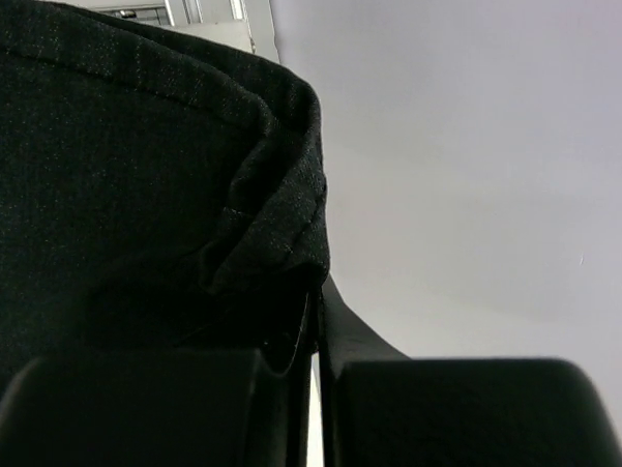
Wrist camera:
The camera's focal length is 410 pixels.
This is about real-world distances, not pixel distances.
est. distance the point at (581, 213) to the point at (386, 143)	0.10 meters
less depth (the point at (184, 435) vs the point at (7, 217))	The point at (184, 435)
farther from viewpoint the point at (151, 139) vs the point at (386, 143)	The point at (386, 143)
depth at the point at (202, 186)	0.15 meters
the point at (581, 213) camera depth	0.18 meters
the point at (450, 281) depth value	0.24 meters
the point at (7, 217) / the point at (202, 186) distance	0.07 meters
